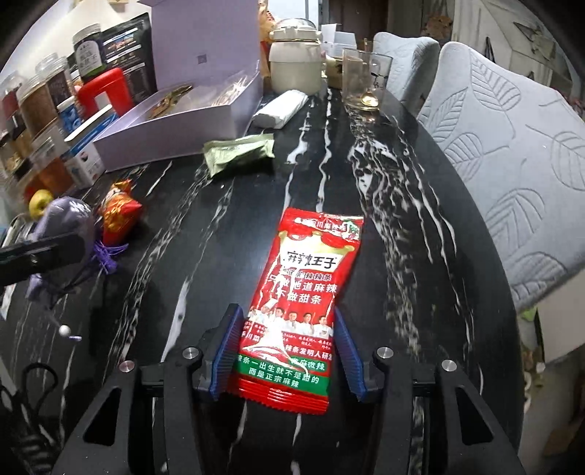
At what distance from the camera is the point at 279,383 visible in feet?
0.311

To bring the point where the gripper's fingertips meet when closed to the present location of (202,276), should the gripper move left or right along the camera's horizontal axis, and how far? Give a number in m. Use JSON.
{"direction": "left", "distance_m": 0.059}

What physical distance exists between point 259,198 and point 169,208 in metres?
0.085

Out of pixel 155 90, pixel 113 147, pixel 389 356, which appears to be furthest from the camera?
pixel 155 90

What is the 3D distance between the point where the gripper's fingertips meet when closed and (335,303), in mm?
29

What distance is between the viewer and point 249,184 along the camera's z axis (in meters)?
0.198

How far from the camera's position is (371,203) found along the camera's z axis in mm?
181

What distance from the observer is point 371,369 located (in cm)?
6.6

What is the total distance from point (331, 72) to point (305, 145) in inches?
11.89

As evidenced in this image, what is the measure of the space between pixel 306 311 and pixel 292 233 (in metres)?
0.053

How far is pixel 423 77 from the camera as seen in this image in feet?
1.159

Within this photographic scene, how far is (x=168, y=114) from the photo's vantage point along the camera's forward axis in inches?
11.51

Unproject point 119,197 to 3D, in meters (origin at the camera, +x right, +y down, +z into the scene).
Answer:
(-0.147, -0.045, 0.153)

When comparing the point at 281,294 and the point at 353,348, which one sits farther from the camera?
the point at 281,294

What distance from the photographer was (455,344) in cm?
10.8

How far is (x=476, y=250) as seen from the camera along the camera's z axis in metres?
0.149

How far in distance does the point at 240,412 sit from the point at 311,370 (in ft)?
0.151

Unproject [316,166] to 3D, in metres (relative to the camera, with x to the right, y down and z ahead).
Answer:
(0.029, -0.082, 0.212)

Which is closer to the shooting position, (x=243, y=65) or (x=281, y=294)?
(x=281, y=294)

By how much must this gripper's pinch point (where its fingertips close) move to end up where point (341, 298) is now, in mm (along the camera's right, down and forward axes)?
(32, -7, 3)

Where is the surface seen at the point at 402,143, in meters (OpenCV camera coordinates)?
(0.153, -0.142, 0.251)

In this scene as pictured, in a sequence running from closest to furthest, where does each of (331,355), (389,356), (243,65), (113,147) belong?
(389,356), (331,355), (113,147), (243,65)

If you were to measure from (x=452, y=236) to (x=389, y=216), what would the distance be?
64mm

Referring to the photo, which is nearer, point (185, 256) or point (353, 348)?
point (353, 348)

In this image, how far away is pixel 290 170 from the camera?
0.209 m

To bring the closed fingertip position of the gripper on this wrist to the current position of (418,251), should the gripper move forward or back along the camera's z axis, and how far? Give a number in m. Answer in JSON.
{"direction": "forward", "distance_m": 0.021}

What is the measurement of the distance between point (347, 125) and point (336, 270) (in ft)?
0.800
